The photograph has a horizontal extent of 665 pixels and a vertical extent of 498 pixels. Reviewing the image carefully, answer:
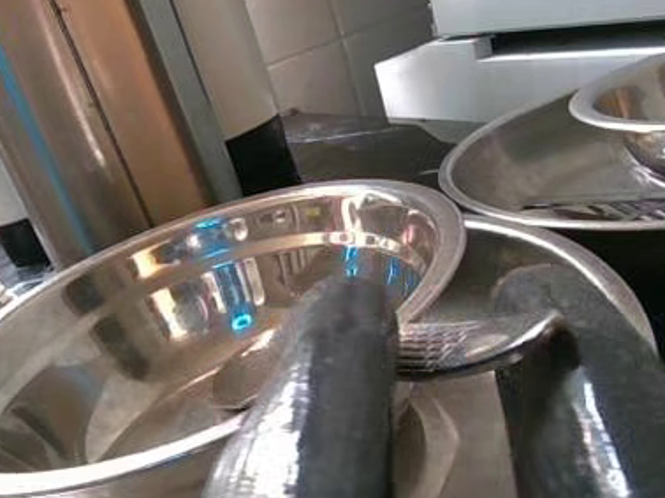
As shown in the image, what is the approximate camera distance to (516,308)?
0.084 metres

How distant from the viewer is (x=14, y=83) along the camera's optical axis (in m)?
0.326

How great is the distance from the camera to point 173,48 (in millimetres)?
369

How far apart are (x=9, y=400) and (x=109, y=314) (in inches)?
1.59

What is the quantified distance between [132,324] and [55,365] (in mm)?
26

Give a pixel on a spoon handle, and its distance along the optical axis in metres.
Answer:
(451, 349), 0.083 metres

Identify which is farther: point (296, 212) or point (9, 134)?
point (9, 134)

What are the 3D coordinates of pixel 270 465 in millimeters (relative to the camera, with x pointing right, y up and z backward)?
(-5, -19, -60)

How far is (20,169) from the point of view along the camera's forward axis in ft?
1.101

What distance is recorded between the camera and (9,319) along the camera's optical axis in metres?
0.201

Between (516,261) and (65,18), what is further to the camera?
(65,18)

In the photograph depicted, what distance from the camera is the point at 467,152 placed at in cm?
29.7

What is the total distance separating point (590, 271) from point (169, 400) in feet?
0.416

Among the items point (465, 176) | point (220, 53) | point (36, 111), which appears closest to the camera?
point (465, 176)

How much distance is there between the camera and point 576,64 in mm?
422

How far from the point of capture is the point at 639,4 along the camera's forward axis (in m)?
0.382

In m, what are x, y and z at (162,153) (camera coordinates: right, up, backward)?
(-0.086, 0.047, -0.363)
